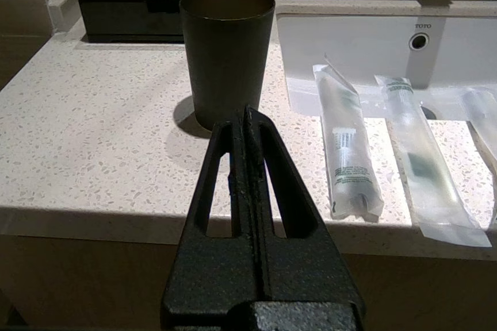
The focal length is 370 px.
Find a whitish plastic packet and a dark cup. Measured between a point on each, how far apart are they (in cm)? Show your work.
Whitish plastic packet: pixel (440, 215), depth ~ 26.3 cm
Dark cup: pixel (218, 23), depth ~ 28.1 cm
Gap in the image plane ~ 21.1 cm
Depth gap = 28.1 - 26.3 = 1.8 cm
Straight-line distance = sqrt(gap in the image plane**2 + depth gap**2) = sqrt(21.1**2 + 1.8**2) = 21.2 cm
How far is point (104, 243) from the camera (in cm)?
32.8
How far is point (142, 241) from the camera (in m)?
0.30
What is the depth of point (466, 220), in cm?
25.9
